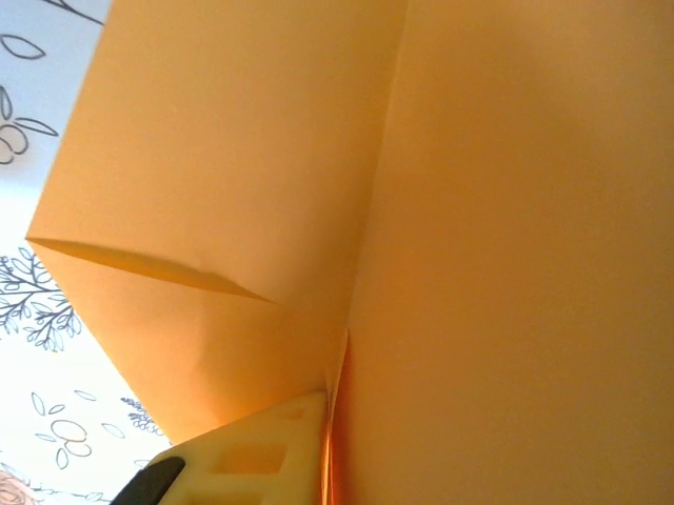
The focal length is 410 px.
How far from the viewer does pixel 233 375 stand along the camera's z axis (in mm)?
78

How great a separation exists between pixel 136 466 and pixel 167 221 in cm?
7.9

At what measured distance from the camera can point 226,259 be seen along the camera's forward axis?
69mm

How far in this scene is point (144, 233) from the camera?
6.4 cm

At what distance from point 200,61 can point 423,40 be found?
3.2 centimetres

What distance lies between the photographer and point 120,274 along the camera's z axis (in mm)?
64

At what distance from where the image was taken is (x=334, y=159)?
0.213 feet

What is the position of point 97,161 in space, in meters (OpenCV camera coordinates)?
(-0.035, -0.013, 0.058)

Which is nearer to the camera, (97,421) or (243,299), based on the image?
(243,299)

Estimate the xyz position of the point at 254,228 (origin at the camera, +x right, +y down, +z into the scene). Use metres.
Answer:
(-0.014, -0.004, 0.068)

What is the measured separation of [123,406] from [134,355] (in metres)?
0.04

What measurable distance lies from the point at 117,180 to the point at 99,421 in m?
0.07

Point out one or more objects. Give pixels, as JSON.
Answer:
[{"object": "paper", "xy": [506, 210]}]

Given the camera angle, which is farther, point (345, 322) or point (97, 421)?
point (97, 421)

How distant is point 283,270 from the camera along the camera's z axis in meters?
0.07

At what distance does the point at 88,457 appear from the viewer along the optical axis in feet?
0.35

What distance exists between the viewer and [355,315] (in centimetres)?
7.5
